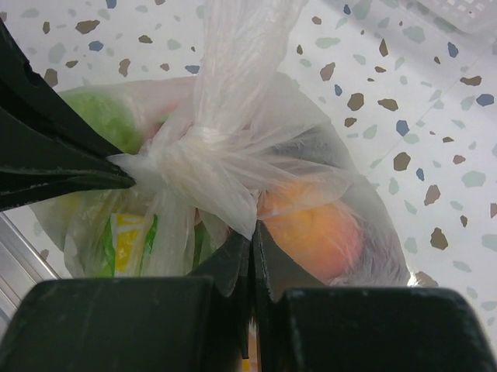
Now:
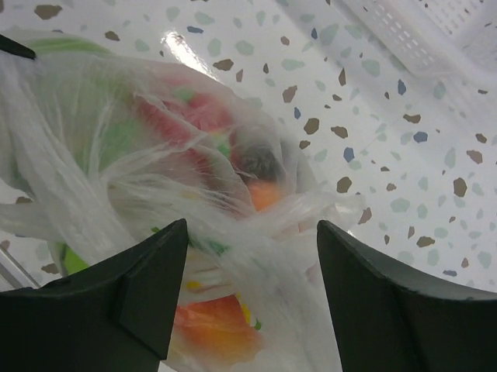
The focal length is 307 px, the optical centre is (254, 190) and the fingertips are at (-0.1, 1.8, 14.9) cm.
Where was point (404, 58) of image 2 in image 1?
[449, 18]
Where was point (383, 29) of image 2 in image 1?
out of view
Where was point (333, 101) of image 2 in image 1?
[376, 74]
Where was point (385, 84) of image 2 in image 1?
[433, 48]
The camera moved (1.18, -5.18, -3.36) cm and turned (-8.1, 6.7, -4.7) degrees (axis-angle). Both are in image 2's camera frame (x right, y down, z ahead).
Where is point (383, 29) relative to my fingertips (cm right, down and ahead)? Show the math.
In image 1: out of view, so can't triangulate
Estimated depth ≈ 28.8 cm
Right of the camera ≈ 12.2 cm
Down from the camera ≈ -15.4 cm
Offset = (right, down, depth) - fingertips = (12.2, -15.4, 28.8) - (-0.1, 1.8, 14.9) = (12.3, -17.2, 13.9) cm
Between the fingers? no
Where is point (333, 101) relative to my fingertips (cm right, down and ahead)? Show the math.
In image 1: (376, 74)
Lens distortion: small
Corrected for the turn = (376, 74) rotated by (8.1, -6.7, 4.7) degrees = (353, 37)
Disparity in y = 37 - 101 = -64 px
Pixels from centre = 37 - 190 = -153 px
Depth = (focal length · move down - pixels from centre · move ahead) / disparity = (307 · (-5.18) - (-153) · (-3.36)) / (-64) = (-1590.26 - 514.08) / (-64) = -2104.34 / (-64) = 32.9 cm
Right of the camera = (x - centre x) · depth / focal length = (333 - 254) · 32.9 / 307 = 8.5 cm
Down from the camera = (y - centre y) · depth / focal length = (101 - 190) · 32.9 / 307 = -9.5 cm
Offset = (right, down, depth) - fingertips = (8.5, -9.5, 32.9) - (-0.1, 1.8, 14.9) = (8.6, -11.3, 18.0) cm
Between the fingers? no
